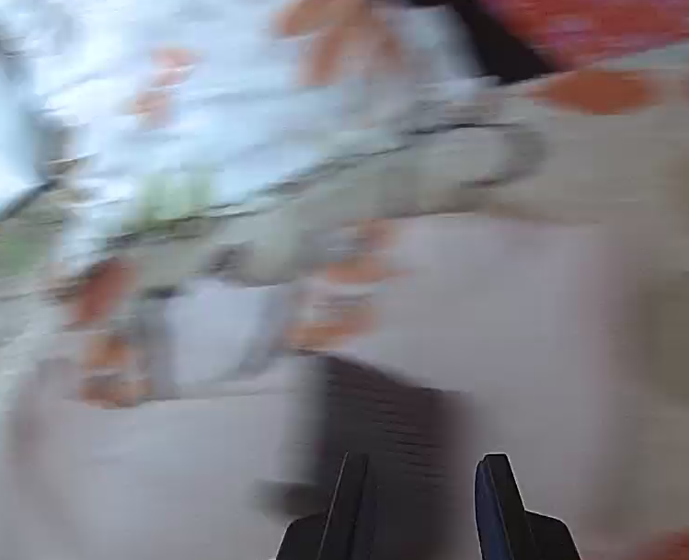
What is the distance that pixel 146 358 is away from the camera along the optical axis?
1.228ft

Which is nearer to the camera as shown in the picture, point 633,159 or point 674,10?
point 633,159

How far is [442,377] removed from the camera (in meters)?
0.226

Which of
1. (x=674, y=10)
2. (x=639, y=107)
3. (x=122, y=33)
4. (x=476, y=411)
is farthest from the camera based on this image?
(x=122, y=33)

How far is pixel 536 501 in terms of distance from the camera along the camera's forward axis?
0.554ft

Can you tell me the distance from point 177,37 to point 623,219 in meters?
0.370

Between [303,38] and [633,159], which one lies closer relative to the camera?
[633,159]

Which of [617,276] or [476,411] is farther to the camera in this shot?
[617,276]

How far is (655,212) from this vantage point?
24.7cm

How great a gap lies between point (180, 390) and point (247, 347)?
5.1 cm

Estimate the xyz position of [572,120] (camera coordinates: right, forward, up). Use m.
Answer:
(0.145, 0.336, 0.106)

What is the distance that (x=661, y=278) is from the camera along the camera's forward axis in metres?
0.221

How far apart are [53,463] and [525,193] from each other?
350 millimetres

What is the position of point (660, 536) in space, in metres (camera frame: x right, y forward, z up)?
(0.100, 0.147, -0.082)

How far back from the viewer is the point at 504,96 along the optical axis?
40.2cm

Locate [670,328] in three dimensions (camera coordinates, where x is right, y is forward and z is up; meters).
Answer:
(0.132, 0.202, -0.018)

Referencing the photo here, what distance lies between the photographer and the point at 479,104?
39.8cm

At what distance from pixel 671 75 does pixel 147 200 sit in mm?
439

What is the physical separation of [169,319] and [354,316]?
0.173 meters

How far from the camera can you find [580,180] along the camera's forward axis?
11.38 inches

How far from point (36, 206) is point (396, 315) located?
68.5 cm

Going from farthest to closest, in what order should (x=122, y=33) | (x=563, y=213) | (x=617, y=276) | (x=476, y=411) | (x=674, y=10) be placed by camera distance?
(x=122, y=33) > (x=674, y=10) > (x=563, y=213) > (x=617, y=276) > (x=476, y=411)

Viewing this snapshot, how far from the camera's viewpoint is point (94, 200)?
53.2 centimetres
